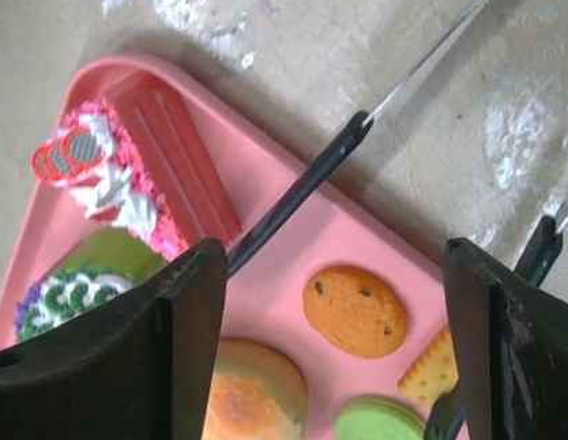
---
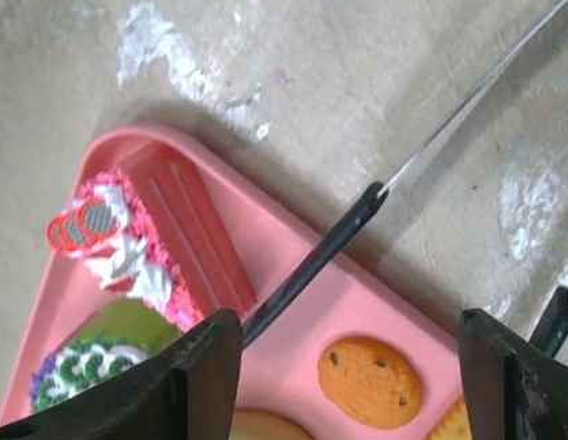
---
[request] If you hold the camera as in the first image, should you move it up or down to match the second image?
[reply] up
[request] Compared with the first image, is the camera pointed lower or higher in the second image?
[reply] higher
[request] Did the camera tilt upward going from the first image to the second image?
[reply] yes
